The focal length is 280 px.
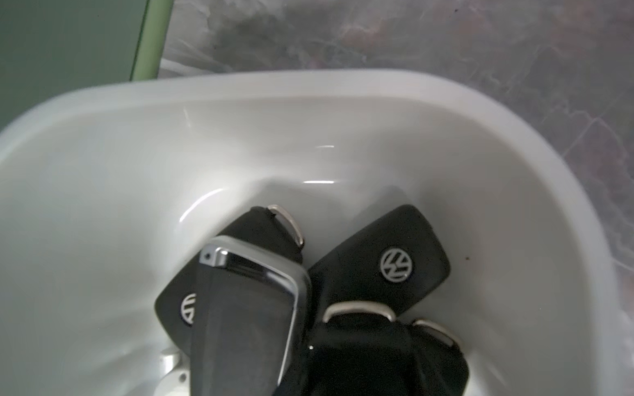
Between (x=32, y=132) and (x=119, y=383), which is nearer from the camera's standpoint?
(x=32, y=132)

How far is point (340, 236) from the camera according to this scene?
12.2 centimetres

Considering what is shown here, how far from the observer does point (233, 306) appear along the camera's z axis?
10.2 cm

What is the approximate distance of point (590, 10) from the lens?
0.349ft

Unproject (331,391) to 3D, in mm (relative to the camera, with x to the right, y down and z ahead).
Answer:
(4, 50, 74)

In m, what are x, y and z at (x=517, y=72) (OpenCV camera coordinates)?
(0.088, -0.051, 0.112)

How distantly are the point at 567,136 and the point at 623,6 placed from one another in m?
0.056

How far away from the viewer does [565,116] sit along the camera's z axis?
106 millimetres

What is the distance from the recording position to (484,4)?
117 millimetres

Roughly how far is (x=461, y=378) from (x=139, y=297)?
0.134 m

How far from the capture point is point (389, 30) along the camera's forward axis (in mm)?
126

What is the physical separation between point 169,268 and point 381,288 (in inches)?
3.78

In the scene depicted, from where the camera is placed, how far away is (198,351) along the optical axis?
0.345 ft

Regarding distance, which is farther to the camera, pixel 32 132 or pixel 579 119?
pixel 579 119

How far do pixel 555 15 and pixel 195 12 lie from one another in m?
0.167

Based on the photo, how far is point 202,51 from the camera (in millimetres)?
146

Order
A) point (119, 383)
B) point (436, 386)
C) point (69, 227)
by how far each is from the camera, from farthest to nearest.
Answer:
point (119, 383)
point (69, 227)
point (436, 386)

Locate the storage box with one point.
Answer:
(245, 130)
